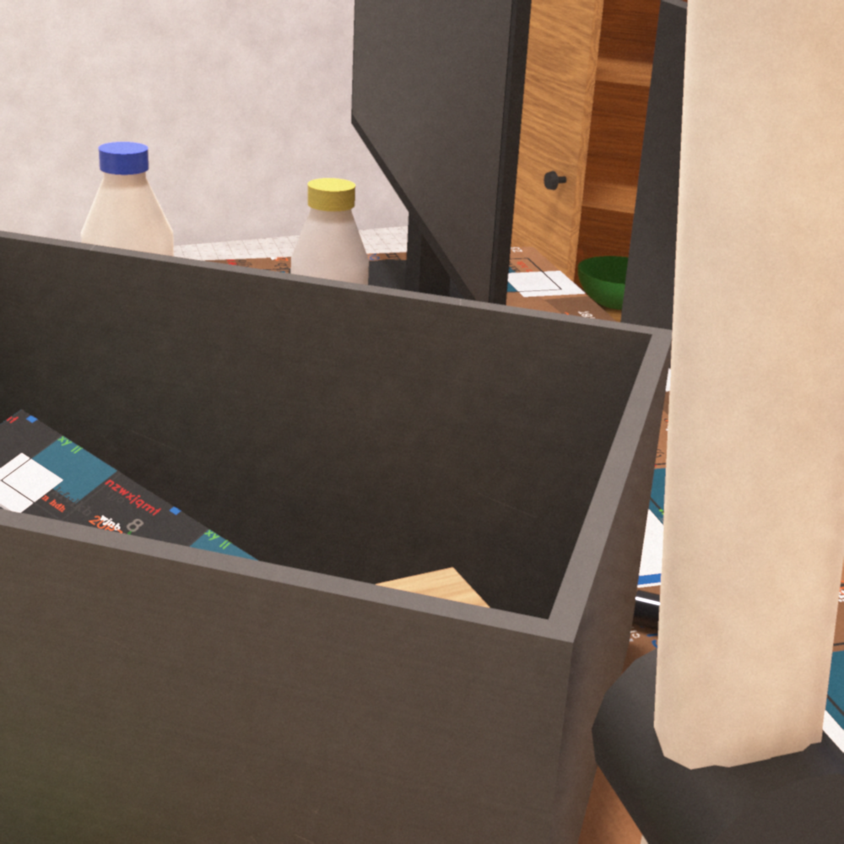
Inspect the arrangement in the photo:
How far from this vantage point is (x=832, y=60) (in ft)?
0.784

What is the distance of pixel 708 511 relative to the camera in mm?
289

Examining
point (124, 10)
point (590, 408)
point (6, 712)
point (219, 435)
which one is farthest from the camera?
point (124, 10)

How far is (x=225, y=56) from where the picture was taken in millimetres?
2982

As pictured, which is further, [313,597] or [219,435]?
[219,435]

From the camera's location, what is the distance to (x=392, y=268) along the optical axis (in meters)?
1.146

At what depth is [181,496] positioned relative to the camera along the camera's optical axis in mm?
705

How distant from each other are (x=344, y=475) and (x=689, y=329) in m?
0.407

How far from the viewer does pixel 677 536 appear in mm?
301

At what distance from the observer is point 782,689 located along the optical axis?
0.306 meters

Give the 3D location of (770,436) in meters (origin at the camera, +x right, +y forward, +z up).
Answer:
(0.073, 0.275, -0.003)

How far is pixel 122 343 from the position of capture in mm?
676

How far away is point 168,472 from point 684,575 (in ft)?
1.453

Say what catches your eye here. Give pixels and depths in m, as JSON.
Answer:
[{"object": "monitor", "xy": [445, 134], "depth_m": 0.883}]

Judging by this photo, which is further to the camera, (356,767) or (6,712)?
(6,712)

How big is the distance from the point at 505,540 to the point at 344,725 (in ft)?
0.858

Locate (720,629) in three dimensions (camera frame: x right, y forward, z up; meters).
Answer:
(0.068, 0.301, -0.047)

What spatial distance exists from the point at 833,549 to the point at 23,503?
35.6cm
